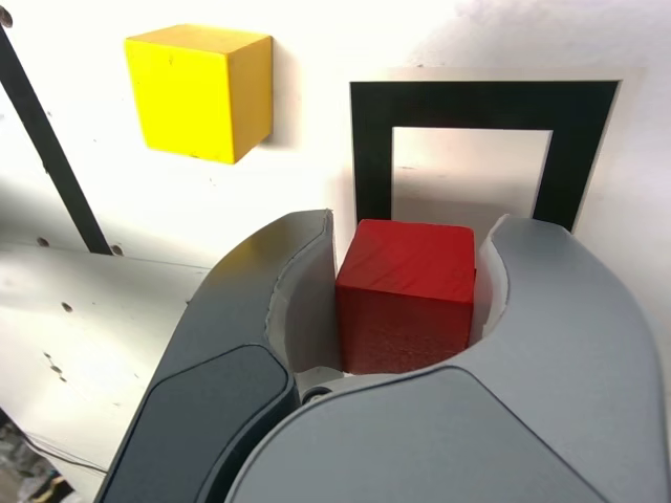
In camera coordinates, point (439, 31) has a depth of 6 inches.
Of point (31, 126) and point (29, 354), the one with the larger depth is point (29, 354).
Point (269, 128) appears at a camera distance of 7 inches.
